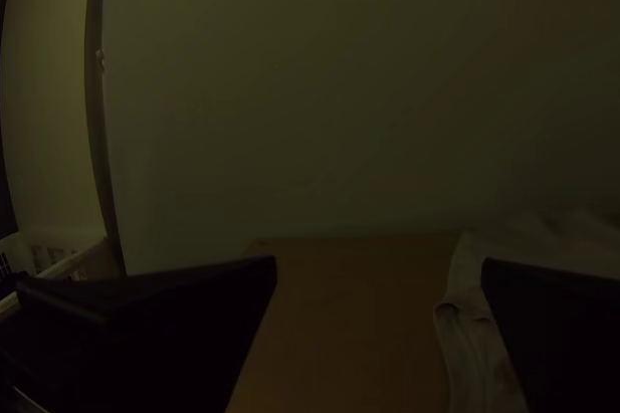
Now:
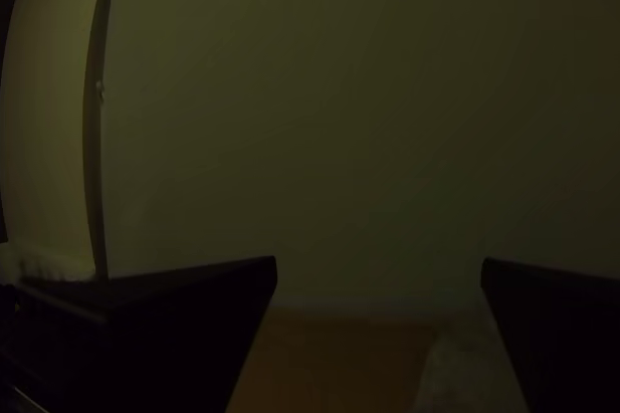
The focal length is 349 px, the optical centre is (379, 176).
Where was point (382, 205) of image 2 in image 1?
[385, 105]
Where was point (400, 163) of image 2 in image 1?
[397, 61]
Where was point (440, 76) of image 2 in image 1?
out of view
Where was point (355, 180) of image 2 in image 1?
[355, 83]
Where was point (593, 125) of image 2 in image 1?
[582, 18]
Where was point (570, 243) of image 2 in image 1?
[579, 135]
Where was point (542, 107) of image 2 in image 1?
[528, 1]
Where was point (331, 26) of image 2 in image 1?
out of view
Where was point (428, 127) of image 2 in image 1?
[420, 25]
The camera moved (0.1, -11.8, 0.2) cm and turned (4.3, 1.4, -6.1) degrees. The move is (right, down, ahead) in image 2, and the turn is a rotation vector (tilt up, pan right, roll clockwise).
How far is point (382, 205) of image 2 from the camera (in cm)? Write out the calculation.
In image 1: (385, 105)
Lens distortion: small
With the camera's turn undone = (385, 105) rotated by (-4.3, -1.4, 6.1) degrees = (382, 132)
Disparity in y = 132 − 205 = -73 px
Pixels from centre = 132 − 176 = -44 px
Depth = (focal length × move down − pixels from centre × move ahead) ÷ disparity = (349 × (-11.8) − (-44) × 0.2) ÷ (-73) = (-4118.2 − (-8.8)) ÷ (-73) = -4109.4 ÷ (-73) = 56.3 cm
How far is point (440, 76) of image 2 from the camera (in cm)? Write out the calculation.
In image 1: out of view, so can't triangulate
Estimated depth ≈ 52.5 cm
